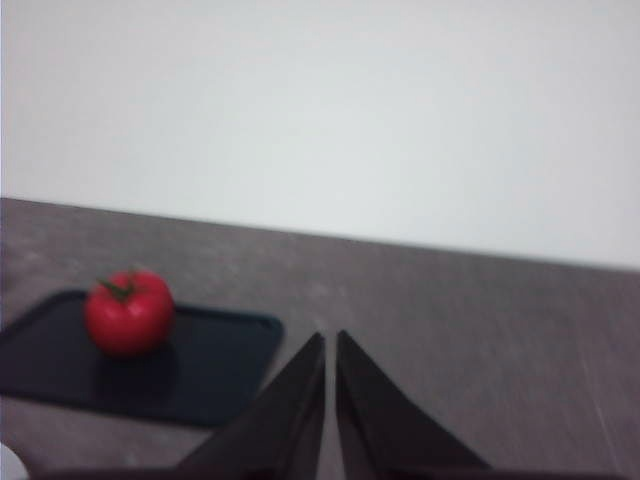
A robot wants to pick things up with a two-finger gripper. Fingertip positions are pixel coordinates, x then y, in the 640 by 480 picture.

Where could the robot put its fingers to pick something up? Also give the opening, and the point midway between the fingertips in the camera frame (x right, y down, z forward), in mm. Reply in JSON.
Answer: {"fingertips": [[75, 323], [182, 307]], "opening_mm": 90, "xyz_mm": [-182, 71, 420]}

